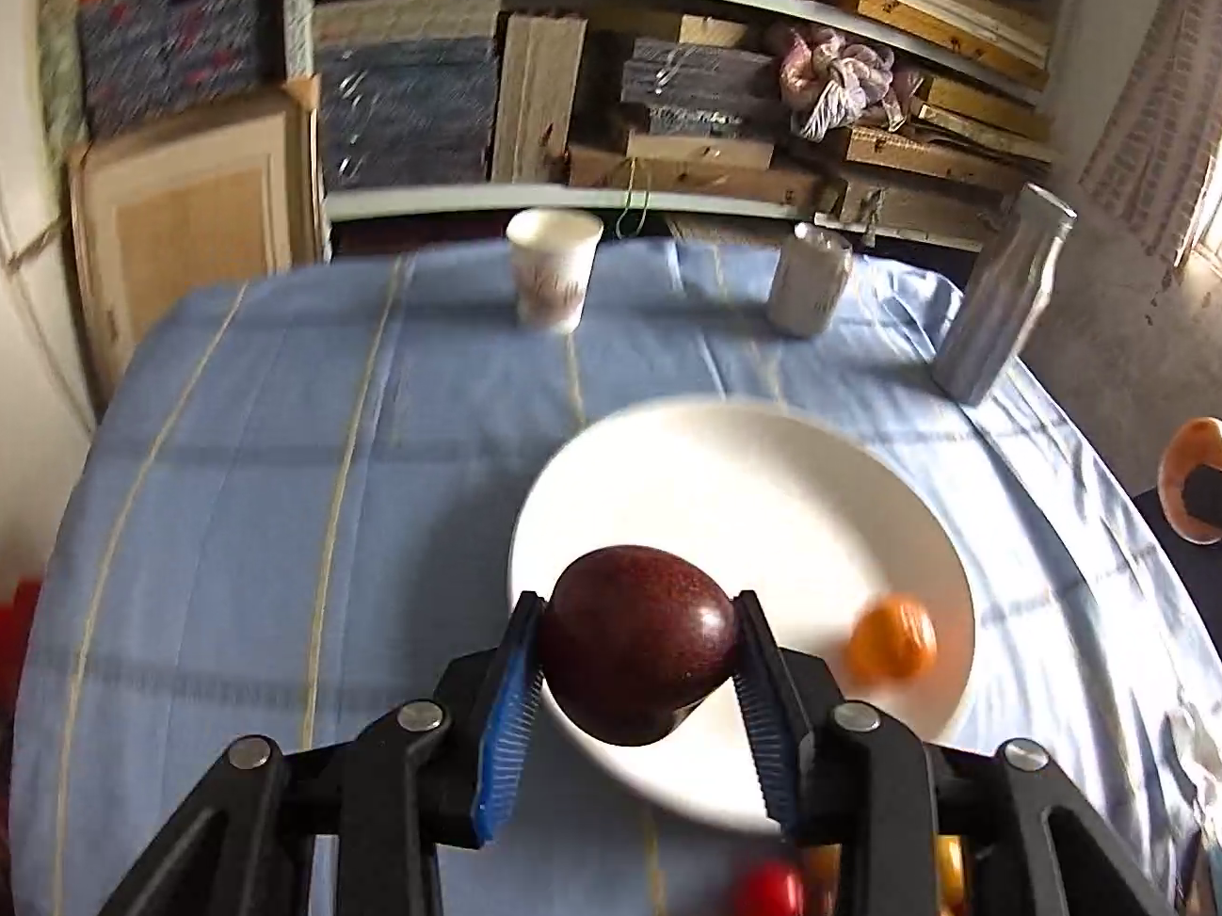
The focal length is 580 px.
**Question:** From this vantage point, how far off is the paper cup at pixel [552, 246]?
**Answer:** 396 mm

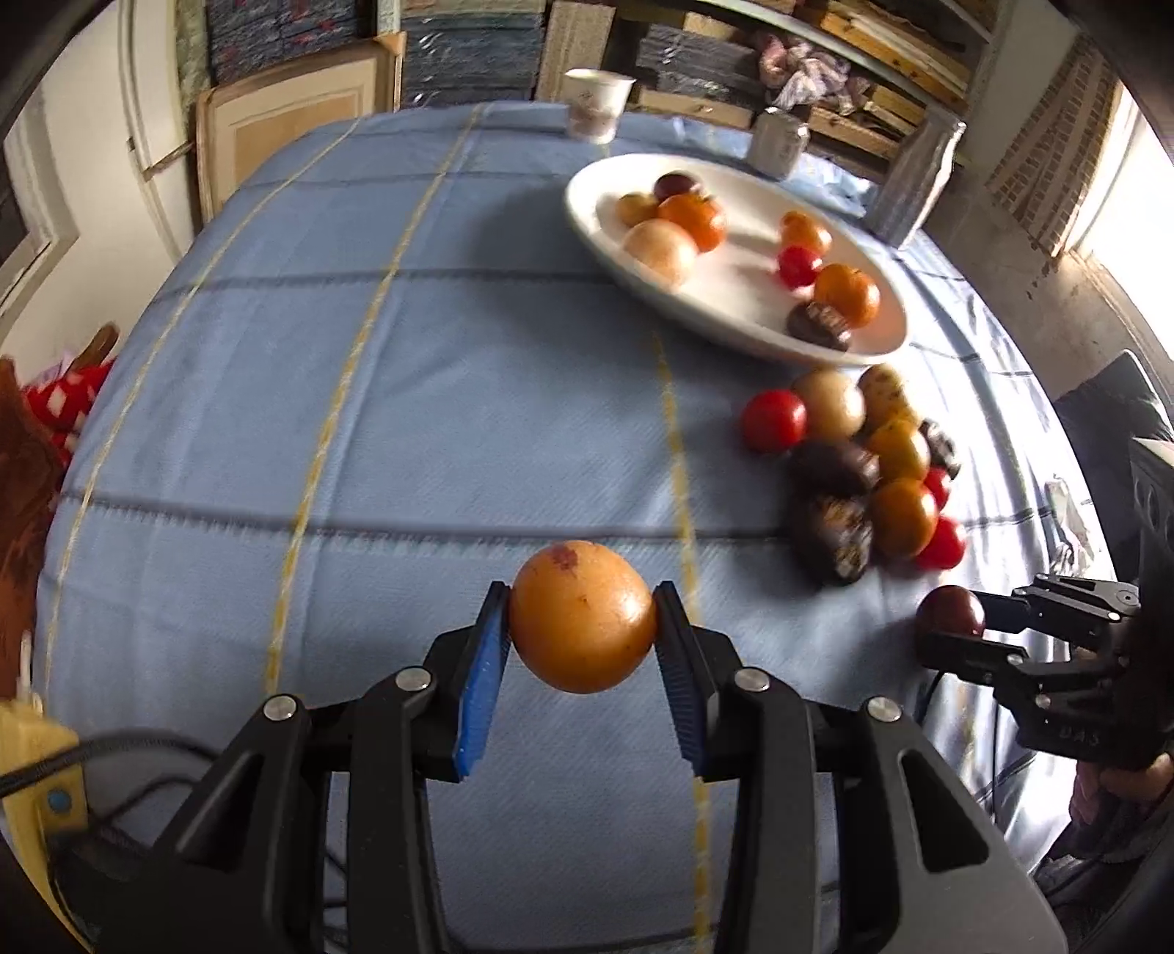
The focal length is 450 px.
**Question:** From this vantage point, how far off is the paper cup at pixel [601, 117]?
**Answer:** 369 mm

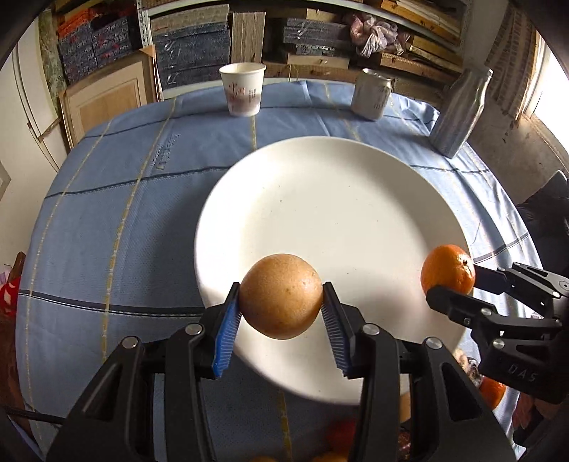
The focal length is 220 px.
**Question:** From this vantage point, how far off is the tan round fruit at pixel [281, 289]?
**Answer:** 99 mm

